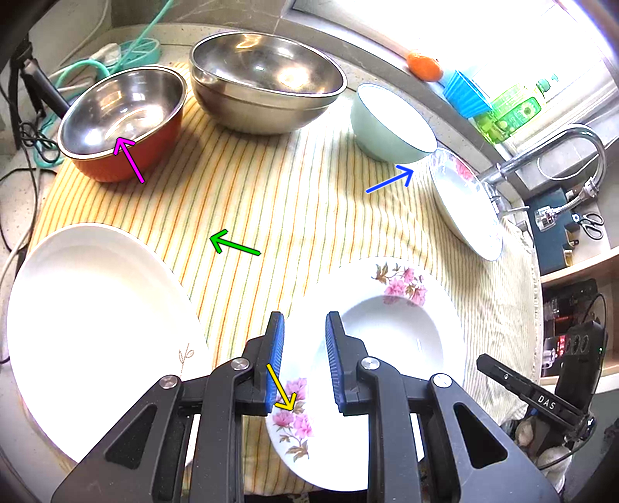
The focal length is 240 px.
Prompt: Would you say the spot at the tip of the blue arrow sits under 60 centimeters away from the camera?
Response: Yes.

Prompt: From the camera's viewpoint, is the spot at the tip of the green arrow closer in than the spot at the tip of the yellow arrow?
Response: No.

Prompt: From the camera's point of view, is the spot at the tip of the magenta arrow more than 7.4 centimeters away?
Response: Yes.

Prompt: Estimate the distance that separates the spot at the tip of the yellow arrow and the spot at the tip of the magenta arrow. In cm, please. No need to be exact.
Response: 26 centimeters.

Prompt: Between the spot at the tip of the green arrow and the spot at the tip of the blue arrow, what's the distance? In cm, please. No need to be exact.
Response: 26 centimeters.

